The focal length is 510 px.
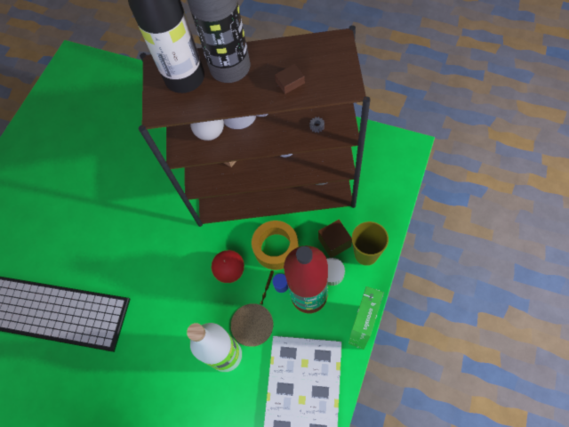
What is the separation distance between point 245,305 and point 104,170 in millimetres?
560

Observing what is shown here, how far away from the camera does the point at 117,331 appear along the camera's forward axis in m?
1.20

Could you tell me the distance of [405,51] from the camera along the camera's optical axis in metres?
2.24

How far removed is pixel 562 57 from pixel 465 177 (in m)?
0.74

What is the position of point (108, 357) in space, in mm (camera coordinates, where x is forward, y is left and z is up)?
(1194, 417, -339)

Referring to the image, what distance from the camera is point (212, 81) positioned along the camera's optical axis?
92.3 centimetres

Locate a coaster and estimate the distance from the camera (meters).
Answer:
(252, 325), 1.195 meters

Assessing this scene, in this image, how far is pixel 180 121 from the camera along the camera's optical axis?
893 millimetres

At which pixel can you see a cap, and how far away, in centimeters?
(335, 271), 120.4 centimeters

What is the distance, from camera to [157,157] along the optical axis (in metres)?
0.97

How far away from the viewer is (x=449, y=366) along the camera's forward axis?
170.9 centimetres

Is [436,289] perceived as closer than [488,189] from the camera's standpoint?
Yes

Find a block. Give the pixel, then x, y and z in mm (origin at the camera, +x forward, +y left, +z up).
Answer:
(290, 78), at (887, -10, 236)

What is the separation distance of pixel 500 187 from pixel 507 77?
525 millimetres

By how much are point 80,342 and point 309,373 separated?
1.794 ft

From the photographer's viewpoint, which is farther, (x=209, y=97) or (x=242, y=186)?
(x=242, y=186)

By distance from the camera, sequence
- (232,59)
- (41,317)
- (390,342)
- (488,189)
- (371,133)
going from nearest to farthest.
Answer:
1. (232,59)
2. (41,317)
3. (371,133)
4. (390,342)
5. (488,189)

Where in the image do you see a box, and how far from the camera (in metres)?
[365, 318], 1.008 metres

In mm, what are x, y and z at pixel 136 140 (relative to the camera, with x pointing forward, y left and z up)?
(1429, 418, 207)

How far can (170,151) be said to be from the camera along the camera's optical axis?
1046 millimetres

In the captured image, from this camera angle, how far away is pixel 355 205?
1288 mm
